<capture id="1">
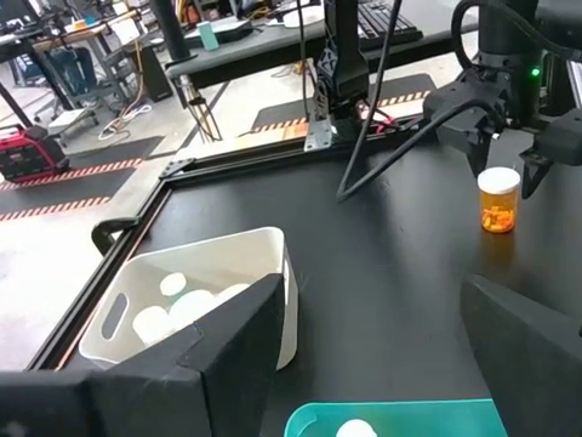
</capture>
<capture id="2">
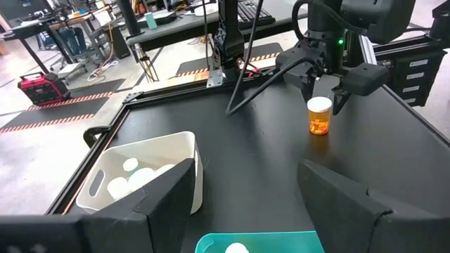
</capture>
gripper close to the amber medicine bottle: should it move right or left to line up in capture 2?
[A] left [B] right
[B]
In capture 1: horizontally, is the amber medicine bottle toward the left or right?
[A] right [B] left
[A]
